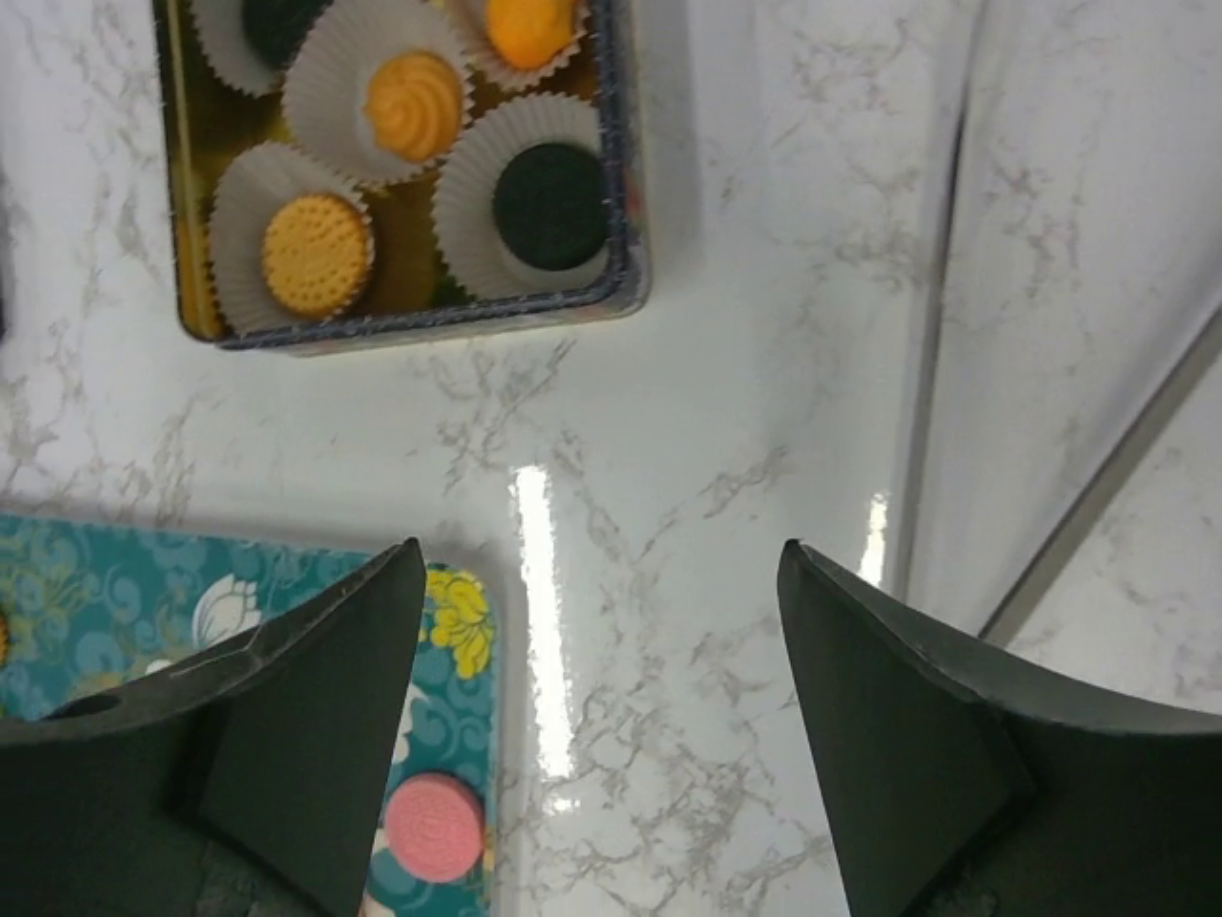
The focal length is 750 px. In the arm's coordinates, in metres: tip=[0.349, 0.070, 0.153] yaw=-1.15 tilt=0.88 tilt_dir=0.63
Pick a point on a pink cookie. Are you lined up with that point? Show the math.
Pink cookie: at (434, 816)
Going straight down, the gripper lands at: (694, 509)
Error right in the picture ≈ -0.108 m
Error up in the picture ≈ -0.128 m
Picture right, in the arm's axes = (cos(yaw), sin(yaw)) = (cos(-1.15), sin(-1.15)) = (0.408, -0.913)
Picture up, in the arm's axes = (-sin(yaw), cos(yaw)) = (0.913, 0.408)
Move = error right · picture right + error up · picture up = -0.108 · (0.408, -0.913) + (-0.128) · (0.913, 0.408) = (-0.161, 0.046) m
New position = tip + move = (0.349, 0.070) + (-0.161, 0.046) = (0.188, 0.116) m
Distance to move = √((-0.161)² + 0.046²) = 0.167 m
Lined up (within 0.02 m)? 0.167 ≥ 0.02, so no
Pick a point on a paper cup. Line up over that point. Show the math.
Paper cup: at (358, 37)
Going straight down, the gripper lands at: (694, 509)
Error right in the picture ≈ -0.123 m
Error up in the picture ≈ 0.183 m
Picture right, in the arm's axes = (cos(yaw), sin(yaw)) = (cos(-1.15), sin(-1.15)) = (0.408, -0.913)
Picture up, in the arm's axes = (-sin(yaw), cos(yaw)) = (0.913, 0.408)
Move = error right · picture right + error up · picture up = -0.123 · (0.408, -0.913) + 0.183 · (0.913, 0.408) = (0.117, 0.187) m
New position = tip + move = (0.349, 0.070) + (0.117, 0.187) = (0.466, 0.257) m
Distance to move = √(0.117² + 0.187²) = 0.221 m
Lined up to begin with (within 0.02 m)? 0.221 ≥ 0.02, so no
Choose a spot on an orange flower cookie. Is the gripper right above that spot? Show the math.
Orange flower cookie: at (413, 96)
Going straight down, the gripper lands at: (694, 509)
Error right in the picture ≈ -0.102 m
Error up in the picture ≈ 0.159 m
Picture right, in the arm's axes = (cos(yaw), sin(yaw)) = (cos(-1.15), sin(-1.15)) = (0.408, -0.913)
Picture up, in the arm's axes = (-sin(yaw), cos(yaw)) = (0.913, 0.408)
Move = error right · picture right + error up · picture up = -0.102 · (0.408, -0.913) + 0.159 · (0.913, 0.408) = (0.104, 0.158) m
New position = tip + move = (0.349, 0.070) + (0.104, 0.158) = (0.453, 0.228) m
Distance to move = √(0.104² + 0.158²) = 0.189 m
Lined up (within 0.02 m)? 0.189 ≥ 0.02, so no
